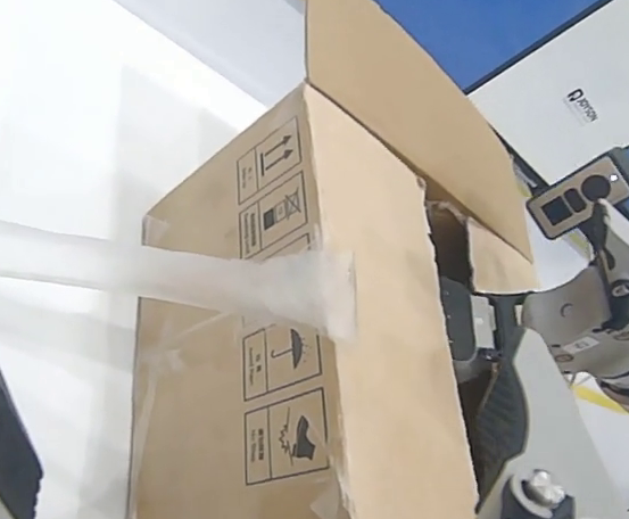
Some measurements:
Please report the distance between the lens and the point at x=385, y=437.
9.0 in from the camera.
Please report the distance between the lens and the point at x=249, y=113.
22.3 in from the camera.
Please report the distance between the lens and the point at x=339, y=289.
9.3 in from the camera.
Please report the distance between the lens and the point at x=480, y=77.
127.8 in from the camera.
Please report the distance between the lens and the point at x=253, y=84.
74.5 in from the camera.
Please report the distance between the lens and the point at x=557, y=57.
126.4 in from the camera.
